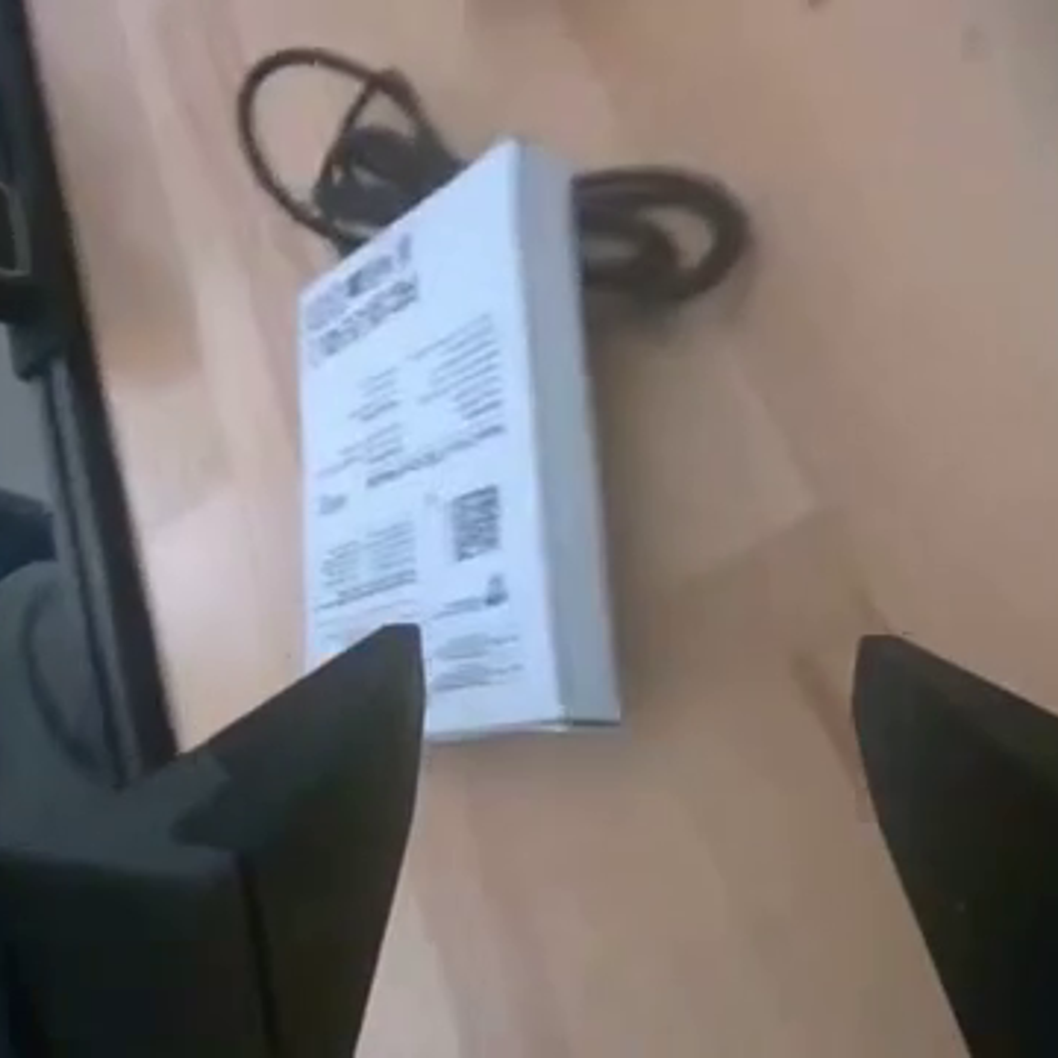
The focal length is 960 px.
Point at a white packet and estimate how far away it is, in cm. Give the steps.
Pixel: (448, 445)
Edge pixels: (418, 203), (467, 735)
Span in pixels = sqrt((467 - 418)^2 + (735 - 203)^2) = 534 px
Real span: about 11.3 cm
Depth = focal length * real span / span in pixels = 960 * 11.3 / 534 = 20.3 cm
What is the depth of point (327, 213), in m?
0.256
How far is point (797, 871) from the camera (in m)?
0.172
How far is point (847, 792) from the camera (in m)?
0.170
